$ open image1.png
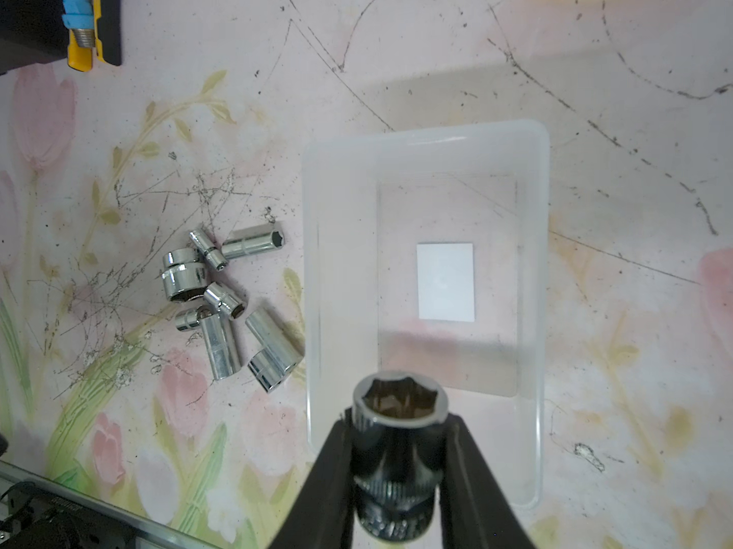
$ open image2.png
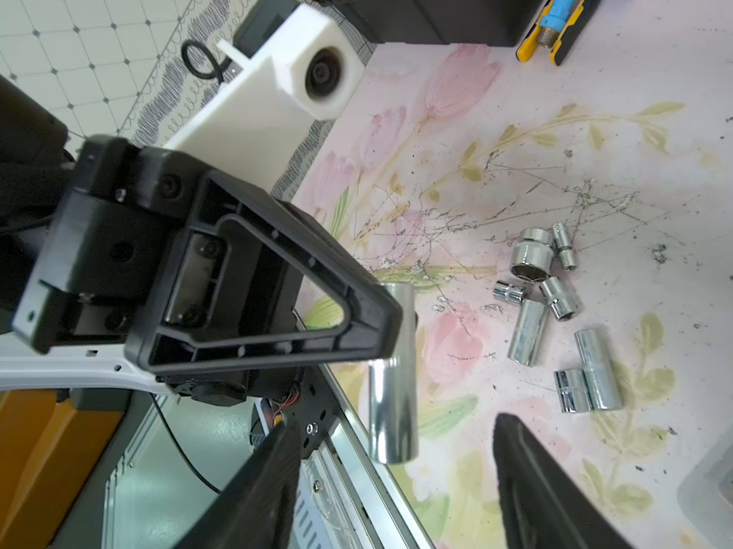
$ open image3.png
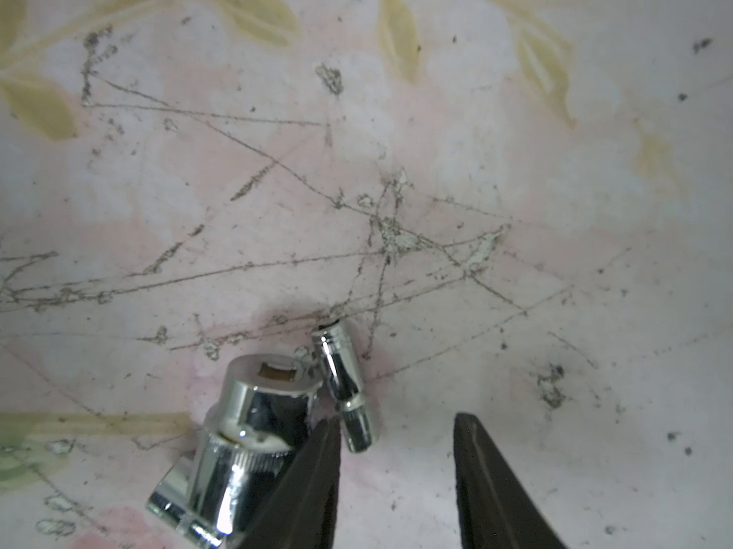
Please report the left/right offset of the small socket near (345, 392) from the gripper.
15 mm to the left

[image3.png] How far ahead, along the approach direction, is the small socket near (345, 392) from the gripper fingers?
11 mm

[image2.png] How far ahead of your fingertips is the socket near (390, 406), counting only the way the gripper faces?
6 mm

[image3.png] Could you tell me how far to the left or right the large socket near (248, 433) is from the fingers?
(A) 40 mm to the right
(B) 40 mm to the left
(B) 40 mm to the left

